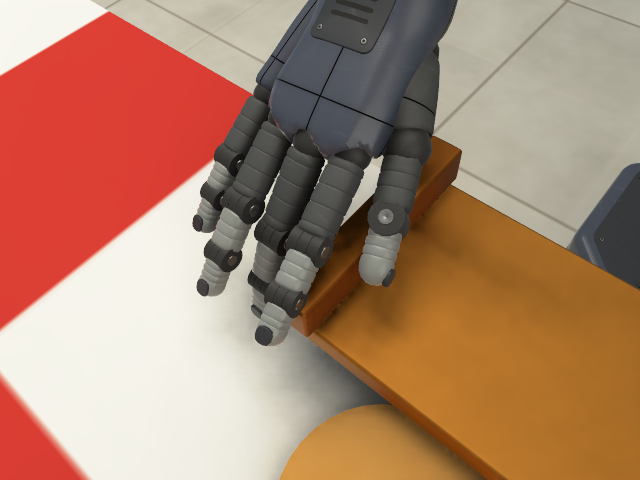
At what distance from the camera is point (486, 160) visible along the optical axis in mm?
1385

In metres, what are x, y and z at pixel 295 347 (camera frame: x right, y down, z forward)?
(-0.013, 0.059, 0.301)

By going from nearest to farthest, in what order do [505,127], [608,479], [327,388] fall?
[608,479] → [327,388] → [505,127]

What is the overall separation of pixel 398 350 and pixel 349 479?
0.061m

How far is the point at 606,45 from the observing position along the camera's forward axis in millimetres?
1608

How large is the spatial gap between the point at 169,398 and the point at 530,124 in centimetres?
137.3

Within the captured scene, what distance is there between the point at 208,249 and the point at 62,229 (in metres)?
0.140

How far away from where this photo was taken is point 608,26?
1657mm

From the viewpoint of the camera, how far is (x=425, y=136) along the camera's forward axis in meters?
0.244

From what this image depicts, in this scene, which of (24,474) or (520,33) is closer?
(24,474)

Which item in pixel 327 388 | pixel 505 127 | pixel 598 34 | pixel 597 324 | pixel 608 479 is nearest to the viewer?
pixel 608 479

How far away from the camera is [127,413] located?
0.286 metres

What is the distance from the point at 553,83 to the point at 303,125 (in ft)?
4.892

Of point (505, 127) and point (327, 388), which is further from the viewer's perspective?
point (505, 127)

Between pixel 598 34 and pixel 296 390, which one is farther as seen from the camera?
pixel 598 34

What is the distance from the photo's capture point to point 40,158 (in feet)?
1.296

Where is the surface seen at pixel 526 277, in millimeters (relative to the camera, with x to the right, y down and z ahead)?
(104, 19, 279)

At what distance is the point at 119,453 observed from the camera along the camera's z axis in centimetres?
27.4

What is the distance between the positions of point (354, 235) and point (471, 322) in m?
0.070

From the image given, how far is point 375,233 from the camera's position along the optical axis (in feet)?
0.794

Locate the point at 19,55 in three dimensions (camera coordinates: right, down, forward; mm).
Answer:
(-253, -156, 466)

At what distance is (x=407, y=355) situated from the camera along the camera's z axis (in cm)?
25.9

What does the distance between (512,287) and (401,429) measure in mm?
89
